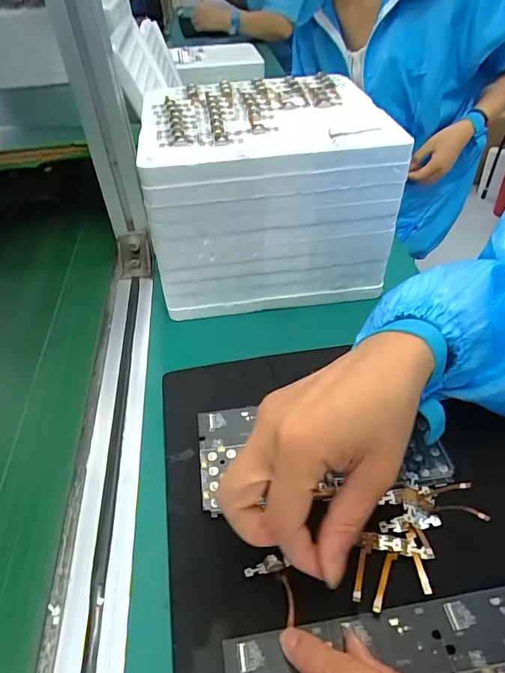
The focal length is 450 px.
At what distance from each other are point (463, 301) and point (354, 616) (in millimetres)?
187

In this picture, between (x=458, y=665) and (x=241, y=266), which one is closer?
(x=458, y=665)

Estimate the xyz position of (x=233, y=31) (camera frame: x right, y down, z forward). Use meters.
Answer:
(-0.061, -0.972, 1.419)

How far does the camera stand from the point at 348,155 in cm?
35.4

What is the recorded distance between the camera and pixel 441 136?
83.8cm

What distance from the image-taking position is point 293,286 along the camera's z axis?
0.444 m

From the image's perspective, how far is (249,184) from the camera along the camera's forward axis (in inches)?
14.22

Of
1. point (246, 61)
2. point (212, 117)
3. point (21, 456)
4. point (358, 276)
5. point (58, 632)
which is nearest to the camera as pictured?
point (58, 632)

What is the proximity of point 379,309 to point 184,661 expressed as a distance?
23.3cm

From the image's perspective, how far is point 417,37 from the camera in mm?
789

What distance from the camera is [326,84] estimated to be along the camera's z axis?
1.503ft

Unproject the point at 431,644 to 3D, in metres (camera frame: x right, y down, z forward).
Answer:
(0.091, 0.156, 0.226)

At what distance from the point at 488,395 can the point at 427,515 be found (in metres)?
0.085

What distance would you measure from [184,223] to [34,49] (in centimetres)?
49.6

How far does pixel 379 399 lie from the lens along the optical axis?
8.85 inches

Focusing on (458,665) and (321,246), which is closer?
(458,665)

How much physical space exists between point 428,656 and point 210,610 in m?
0.114

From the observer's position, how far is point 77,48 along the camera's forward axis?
383 mm

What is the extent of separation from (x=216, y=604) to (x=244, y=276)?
27.4cm

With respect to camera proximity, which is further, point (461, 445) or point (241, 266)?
point (241, 266)

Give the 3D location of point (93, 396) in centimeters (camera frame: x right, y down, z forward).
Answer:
(-13.9, 5.3, 38.9)

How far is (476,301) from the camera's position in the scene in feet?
0.868

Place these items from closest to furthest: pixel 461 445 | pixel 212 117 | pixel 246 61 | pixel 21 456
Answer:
pixel 461 445, pixel 212 117, pixel 21 456, pixel 246 61
